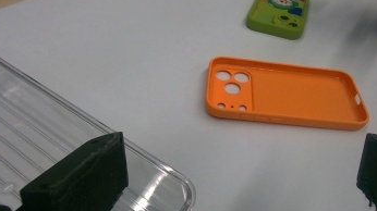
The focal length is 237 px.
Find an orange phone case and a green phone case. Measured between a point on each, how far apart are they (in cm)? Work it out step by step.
Orange phone case: at (287, 95), depth ≈ 23.6 cm
Green phone case: at (279, 12), depth ≈ 32.3 cm
Gap in the image plane ≈ 12.6 cm
Depth gap = 32.3 − 23.6 = 8.7 cm
Distance = √(gap in the image plane² + depth gap²) = √(12.6² + 8.7²) = 15.3 cm
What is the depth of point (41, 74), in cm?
23.2
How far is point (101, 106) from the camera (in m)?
0.21
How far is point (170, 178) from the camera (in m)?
0.17
